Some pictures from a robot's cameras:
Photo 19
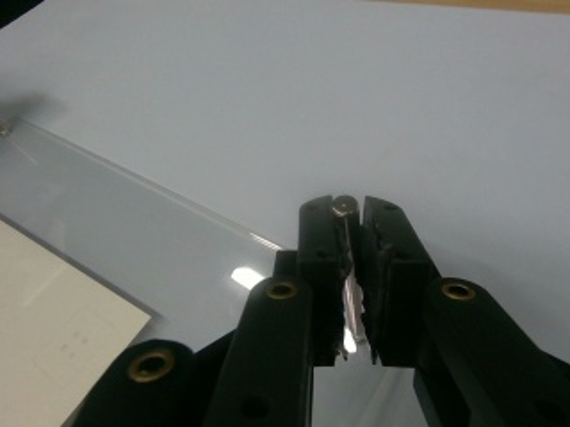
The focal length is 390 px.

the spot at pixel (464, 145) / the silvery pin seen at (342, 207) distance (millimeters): 97
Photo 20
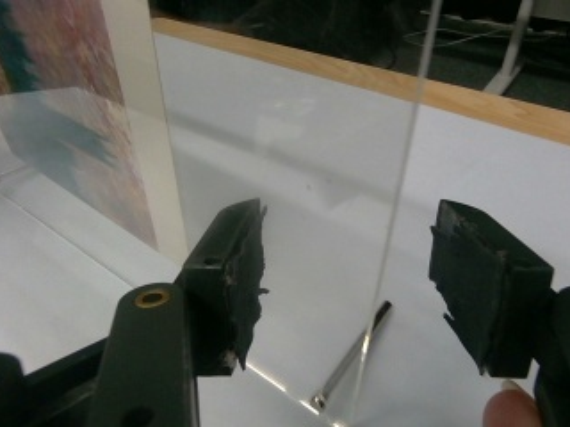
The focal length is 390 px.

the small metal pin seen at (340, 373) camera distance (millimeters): 192
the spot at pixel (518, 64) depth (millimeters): 1541
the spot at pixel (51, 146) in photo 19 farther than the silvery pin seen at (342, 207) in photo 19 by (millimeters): 169
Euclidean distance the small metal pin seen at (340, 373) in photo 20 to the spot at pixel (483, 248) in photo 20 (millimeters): 138
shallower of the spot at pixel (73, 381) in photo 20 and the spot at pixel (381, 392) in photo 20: spot at pixel (73, 381) in photo 20
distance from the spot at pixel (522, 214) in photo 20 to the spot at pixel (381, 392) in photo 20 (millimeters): 156
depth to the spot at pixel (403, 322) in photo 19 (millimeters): 77
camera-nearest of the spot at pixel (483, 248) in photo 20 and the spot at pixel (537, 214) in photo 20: spot at pixel (483, 248) in photo 20
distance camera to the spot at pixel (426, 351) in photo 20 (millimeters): 195
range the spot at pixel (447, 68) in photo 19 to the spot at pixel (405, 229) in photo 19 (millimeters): 157
